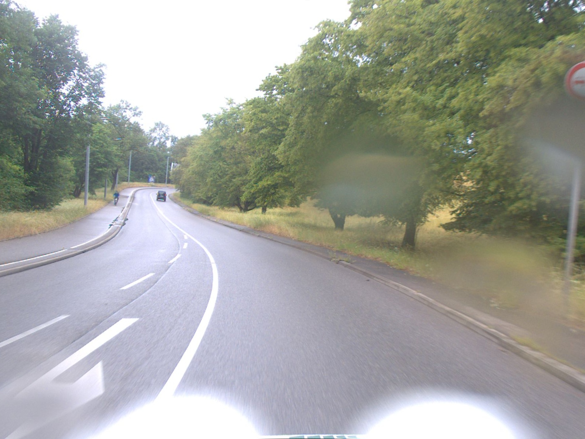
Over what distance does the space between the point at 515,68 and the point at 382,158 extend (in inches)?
380

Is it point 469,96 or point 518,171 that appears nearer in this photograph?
point 518,171

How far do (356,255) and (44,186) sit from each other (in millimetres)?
32279

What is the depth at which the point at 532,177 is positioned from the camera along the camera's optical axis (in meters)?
11.7

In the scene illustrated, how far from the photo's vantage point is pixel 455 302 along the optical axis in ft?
32.9

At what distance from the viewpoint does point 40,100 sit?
36154 mm

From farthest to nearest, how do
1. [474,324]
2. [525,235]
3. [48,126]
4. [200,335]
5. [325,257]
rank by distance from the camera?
[48,126], [325,257], [525,235], [474,324], [200,335]

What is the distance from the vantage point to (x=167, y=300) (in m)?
10.5

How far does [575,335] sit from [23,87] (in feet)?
114

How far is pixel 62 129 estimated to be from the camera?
4451 cm

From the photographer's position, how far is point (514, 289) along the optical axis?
33.0ft

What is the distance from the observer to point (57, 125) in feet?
146

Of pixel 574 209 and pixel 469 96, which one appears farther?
pixel 469 96

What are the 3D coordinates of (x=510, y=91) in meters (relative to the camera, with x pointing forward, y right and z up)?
(12.34, 4.60, 2.57)

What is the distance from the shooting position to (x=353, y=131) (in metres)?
24.6

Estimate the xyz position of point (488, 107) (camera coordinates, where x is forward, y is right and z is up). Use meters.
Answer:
(12.39, 4.14, 2.25)

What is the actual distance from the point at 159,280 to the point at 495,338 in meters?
8.43

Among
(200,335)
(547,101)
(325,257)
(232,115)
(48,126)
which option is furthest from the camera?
(232,115)

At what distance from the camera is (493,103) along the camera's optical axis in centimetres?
1240

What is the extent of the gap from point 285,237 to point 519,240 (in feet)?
64.4

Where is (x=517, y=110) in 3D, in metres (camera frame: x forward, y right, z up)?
(13.59, 5.24, 2.41)

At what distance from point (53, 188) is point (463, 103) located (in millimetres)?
38432
